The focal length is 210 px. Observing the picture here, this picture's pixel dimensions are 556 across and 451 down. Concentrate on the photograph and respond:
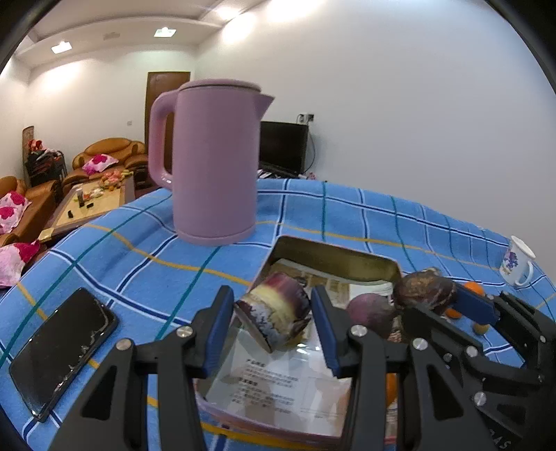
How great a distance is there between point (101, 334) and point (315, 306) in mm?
189

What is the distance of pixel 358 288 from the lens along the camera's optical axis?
0.241 metres

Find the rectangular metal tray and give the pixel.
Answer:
(334,255)

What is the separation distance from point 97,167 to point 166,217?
10.017 feet

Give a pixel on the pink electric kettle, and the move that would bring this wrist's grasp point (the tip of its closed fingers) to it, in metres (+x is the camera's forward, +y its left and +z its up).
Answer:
(215, 160), offset (0.118, 0.071, 0.132)

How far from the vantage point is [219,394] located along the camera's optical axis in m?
0.121

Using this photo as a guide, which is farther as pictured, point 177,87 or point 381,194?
point 177,87

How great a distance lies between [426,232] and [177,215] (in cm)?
47.5

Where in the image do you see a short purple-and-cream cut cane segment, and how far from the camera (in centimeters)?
(273, 321), 10.2 centimeters

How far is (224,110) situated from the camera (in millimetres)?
219

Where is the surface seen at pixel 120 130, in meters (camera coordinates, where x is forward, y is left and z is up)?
(2.788, 2.781, 1.964)

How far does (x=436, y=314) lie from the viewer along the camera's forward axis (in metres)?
0.082

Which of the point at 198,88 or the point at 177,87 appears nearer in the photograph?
the point at 198,88

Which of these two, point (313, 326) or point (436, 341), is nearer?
point (436, 341)

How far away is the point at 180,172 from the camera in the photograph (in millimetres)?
259

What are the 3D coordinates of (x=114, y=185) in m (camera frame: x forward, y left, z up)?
(1.443, 1.387, 0.457)

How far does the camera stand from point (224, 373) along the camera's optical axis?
0.139 metres

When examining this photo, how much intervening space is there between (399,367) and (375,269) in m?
0.190

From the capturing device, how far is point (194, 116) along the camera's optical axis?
0.718 feet

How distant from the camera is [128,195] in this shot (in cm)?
129.9
